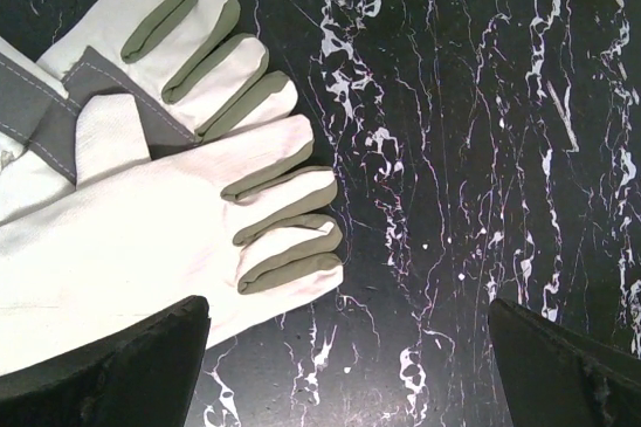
The fingertips would come level with the glove at pixel <209, 221> after a forward move of 13.5 cm.
For the fingers to line up with the glove at pixel <209, 221>, the hand should shift 9.7 cm left.
